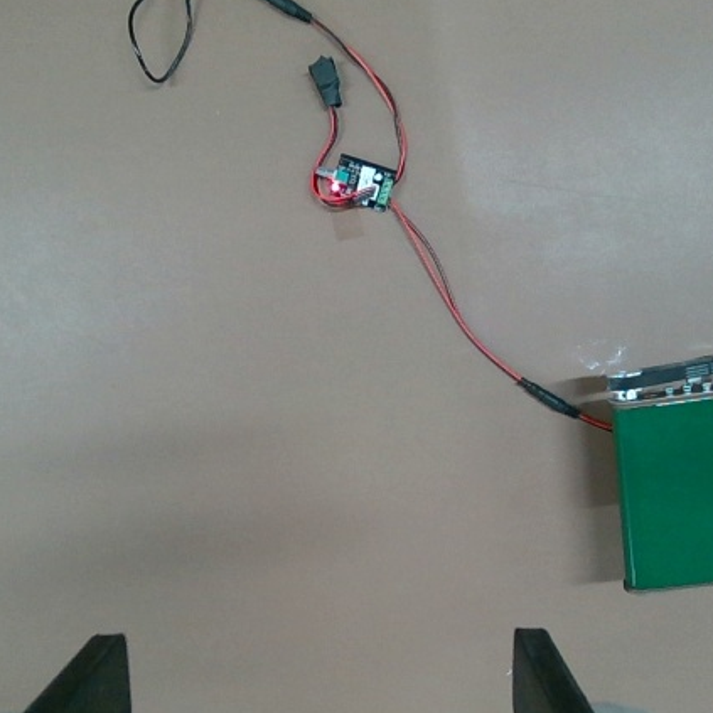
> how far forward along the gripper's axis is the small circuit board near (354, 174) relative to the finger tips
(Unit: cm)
39.5
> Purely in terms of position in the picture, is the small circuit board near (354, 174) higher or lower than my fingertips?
higher
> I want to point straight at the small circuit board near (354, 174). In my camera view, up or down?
up
